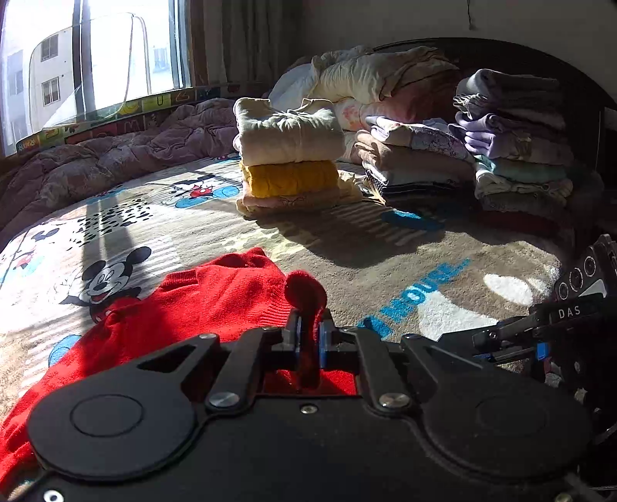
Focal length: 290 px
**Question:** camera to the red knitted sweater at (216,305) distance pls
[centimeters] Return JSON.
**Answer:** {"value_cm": 32.2}

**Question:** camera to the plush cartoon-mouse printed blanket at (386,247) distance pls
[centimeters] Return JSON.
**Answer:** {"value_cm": 44.9}

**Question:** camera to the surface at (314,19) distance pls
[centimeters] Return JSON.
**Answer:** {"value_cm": 152.5}

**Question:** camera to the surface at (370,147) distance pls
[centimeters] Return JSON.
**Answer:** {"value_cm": 59.7}

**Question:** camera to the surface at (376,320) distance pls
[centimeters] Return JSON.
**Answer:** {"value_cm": 31.5}

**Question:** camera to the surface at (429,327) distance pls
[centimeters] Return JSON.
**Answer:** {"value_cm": 29.7}

